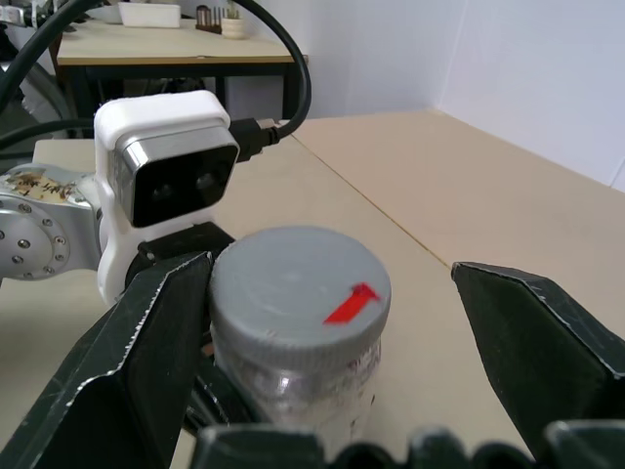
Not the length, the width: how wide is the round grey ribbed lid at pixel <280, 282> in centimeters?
4.3 cm
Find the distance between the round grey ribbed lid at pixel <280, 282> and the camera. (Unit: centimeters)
9.5 cm
